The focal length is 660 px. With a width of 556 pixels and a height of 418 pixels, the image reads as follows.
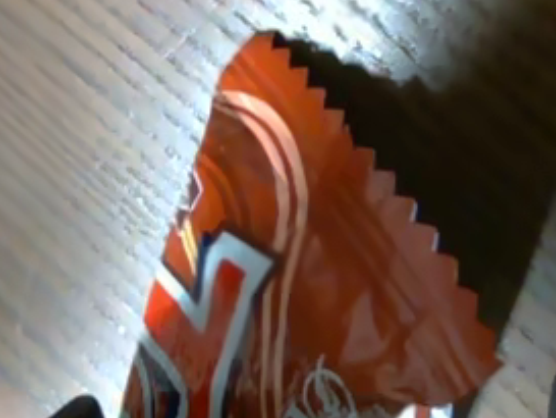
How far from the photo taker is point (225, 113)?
0.086 m

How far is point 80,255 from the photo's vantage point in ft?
0.414

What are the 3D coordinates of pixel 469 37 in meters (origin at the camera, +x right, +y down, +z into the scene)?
(0.023, -0.020, 0.076)

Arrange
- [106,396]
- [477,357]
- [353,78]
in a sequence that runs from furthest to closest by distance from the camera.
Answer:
1. [106,396]
2. [353,78]
3. [477,357]

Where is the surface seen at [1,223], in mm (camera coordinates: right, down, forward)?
(-54, 3, 132)

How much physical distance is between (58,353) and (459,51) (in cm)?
10.8

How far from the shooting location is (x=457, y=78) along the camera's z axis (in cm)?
7.9

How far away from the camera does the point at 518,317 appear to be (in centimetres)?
9.0

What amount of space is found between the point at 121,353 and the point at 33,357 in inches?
1.07

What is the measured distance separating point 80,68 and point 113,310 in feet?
0.158

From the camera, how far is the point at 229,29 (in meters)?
0.090

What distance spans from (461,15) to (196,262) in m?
0.044

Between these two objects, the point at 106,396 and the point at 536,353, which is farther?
the point at 106,396

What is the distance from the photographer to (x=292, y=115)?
8.1cm

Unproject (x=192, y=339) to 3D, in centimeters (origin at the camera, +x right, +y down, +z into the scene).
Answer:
(-1.1, 1.6, 8.4)

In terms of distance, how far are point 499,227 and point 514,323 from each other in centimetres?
1.5

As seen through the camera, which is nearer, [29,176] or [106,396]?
[29,176]

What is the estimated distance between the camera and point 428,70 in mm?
80

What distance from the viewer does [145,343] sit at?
0.093 meters

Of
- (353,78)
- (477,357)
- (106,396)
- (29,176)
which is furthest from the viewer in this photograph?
(106,396)

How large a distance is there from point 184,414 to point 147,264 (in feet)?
0.133

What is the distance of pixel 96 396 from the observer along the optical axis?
0.476ft

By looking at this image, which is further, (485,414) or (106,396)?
(106,396)
